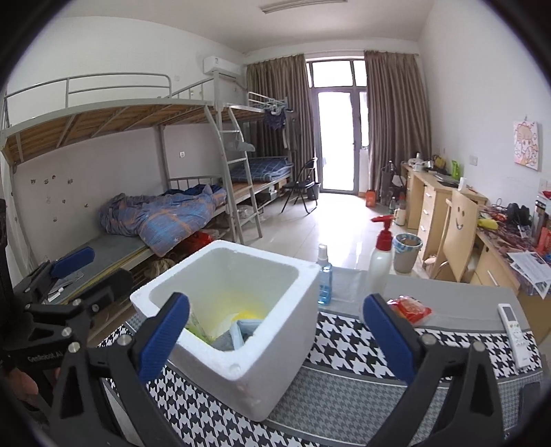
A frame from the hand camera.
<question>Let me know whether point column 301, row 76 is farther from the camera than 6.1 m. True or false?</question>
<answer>false</answer>
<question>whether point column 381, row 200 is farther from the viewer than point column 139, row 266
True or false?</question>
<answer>true</answer>
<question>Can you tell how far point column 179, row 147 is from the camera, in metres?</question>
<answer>Its depth is about 2.56 m.</answer>
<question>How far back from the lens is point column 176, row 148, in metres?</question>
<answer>2.51 m.</answer>
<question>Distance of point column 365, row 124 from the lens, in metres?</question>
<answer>3.18 m.</answer>
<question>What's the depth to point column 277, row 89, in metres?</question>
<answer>That's 3.31 m.</answer>
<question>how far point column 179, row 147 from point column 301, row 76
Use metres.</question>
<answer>roughly 2.53 m</answer>
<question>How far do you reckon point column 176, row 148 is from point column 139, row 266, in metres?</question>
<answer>Approximately 1.72 m.</answer>
